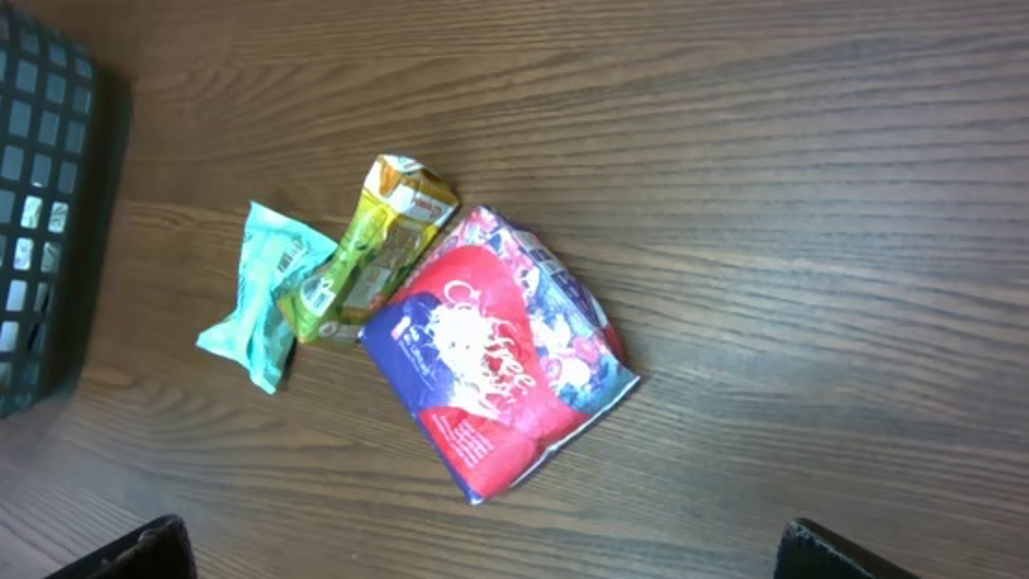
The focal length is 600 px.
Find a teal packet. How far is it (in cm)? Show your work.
Location: (286, 247)
Edge pixels: (237, 361), (296, 221)
Size in the image = √((296 − 237)² + (361 − 221)²) = 152 px
Real size ≈ 11.6 cm
Distance = focal length × real size ÷ size in the image = 600 × 11.6 ÷ 152 = 45.8 cm
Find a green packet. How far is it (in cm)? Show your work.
Location: (405, 210)
Edge pixels: (307, 342), (426, 169)
Size in the image = √((426 − 307)² + (342 − 169)²) = 210 px
Real size ≈ 13.8 cm
Distance = focal length × real size ÷ size in the image = 600 × 13.8 ÷ 210 = 39.4 cm
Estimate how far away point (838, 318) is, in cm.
31.4
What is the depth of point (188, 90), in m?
0.546
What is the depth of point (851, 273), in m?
0.312
